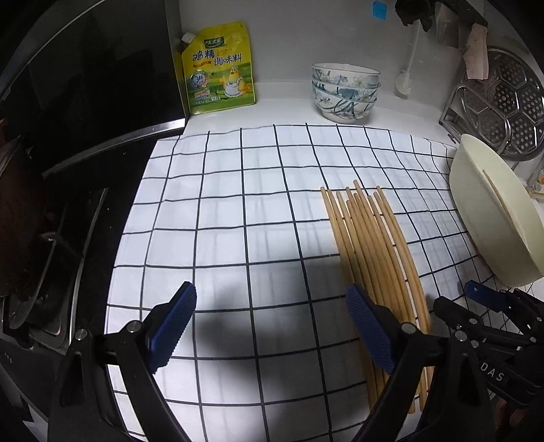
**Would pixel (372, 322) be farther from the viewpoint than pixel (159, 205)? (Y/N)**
N

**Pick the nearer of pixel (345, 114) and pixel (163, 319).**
Pixel (163, 319)

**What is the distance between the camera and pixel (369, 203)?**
0.219 m

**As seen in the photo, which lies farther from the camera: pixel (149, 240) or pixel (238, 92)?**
Pixel (238, 92)

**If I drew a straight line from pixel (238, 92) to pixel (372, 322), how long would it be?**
0.398 m

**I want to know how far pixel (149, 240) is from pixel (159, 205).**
0.044 m

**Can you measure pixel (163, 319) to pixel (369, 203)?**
0.225 m

